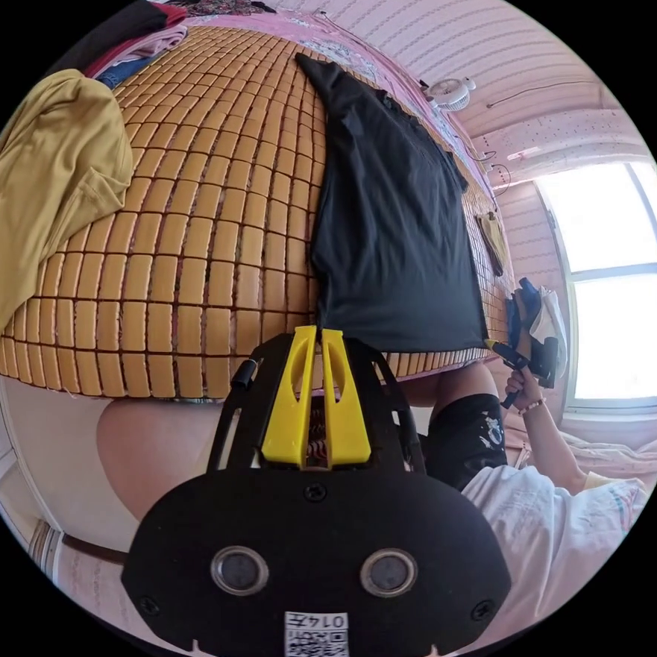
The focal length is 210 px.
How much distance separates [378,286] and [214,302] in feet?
0.621

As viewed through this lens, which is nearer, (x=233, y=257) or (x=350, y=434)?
(x=350, y=434)

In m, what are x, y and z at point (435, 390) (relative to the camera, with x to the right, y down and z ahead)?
(0.309, 0.178, 0.549)

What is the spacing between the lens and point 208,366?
6.08 inches

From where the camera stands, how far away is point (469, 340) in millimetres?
421

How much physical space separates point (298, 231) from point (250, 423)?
19.3 centimetres

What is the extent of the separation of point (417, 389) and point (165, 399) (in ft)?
2.020

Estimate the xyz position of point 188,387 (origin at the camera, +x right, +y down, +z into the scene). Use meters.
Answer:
(-0.117, 0.049, 0.148)

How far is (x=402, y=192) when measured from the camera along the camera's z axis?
1.023 ft

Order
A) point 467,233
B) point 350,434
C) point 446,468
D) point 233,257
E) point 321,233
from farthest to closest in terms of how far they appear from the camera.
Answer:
point 467,233, point 446,468, point 321,233, point 233,257, point 350,434

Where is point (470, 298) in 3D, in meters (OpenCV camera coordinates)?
(0.341, -0.071, 0.435)

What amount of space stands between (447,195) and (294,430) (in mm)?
610

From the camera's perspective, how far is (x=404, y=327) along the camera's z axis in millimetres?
287

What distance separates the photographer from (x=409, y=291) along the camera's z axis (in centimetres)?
29.6

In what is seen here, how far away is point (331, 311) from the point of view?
0.217 metres

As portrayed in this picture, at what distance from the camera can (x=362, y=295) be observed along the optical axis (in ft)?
0.795

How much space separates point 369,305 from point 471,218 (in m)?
0.617

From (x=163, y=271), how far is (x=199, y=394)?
10.7 cm

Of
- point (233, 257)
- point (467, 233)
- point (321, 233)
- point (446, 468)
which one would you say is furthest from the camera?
point (467, 233)

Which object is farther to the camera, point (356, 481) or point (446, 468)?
point (446, 468)

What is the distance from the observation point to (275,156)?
189 millimetres

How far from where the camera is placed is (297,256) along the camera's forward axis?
0.666ft

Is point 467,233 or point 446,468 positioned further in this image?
point 467,233
